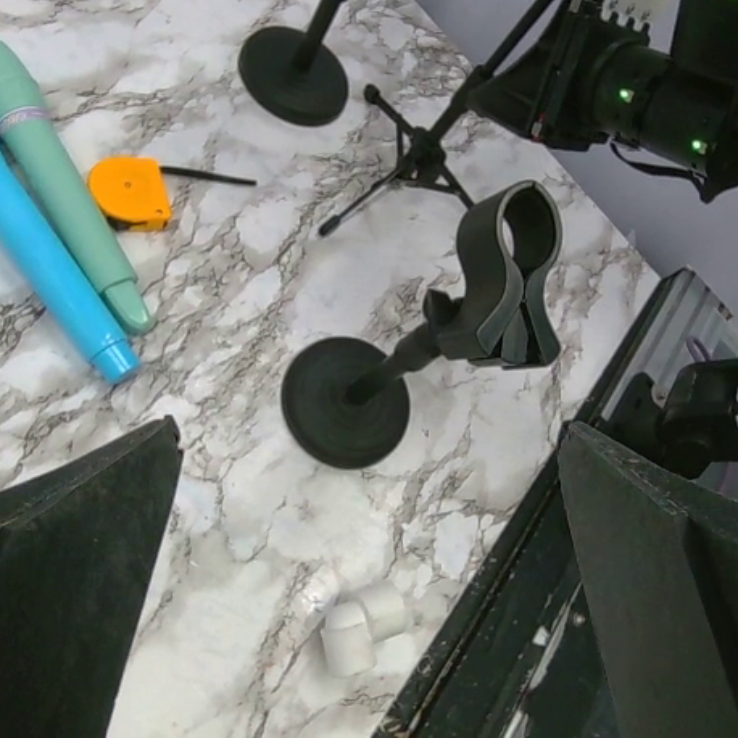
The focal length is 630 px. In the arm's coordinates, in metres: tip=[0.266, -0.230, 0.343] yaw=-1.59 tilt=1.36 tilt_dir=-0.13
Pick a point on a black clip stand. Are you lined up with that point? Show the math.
Black clip stand: at (345, 392)
Spot straight below the gripper: (160, 584)
Offset right in the picture: about 0.115 m
Offset up in the picture: about 0.149 m
Picture right, in the arm's axes = (cos(yaw), sin(yaw)) = (cos(-1.59), sin(-1.59)) = (-0.019, -1.000)
Picture up, in the arm's axes = (-sin(yaw), cos(yaw)) = (1.000, -0.019)
Move = offset right * picture right + offset up * picture up = 0.115 * (-0.019, -1.000) + 0.149 * (1.000, -0.019) = (0.147, -0.118) m
Target = tip + move = (0.266, -0.230) + (0.147, -0.118) = (0.413, -0.348) m
Distance to move = sqrt(0.147^2 + (-0.118)^2) = 0.189 m
Lined up (within 0.02 m)? 0.189 >= 0.02, so no
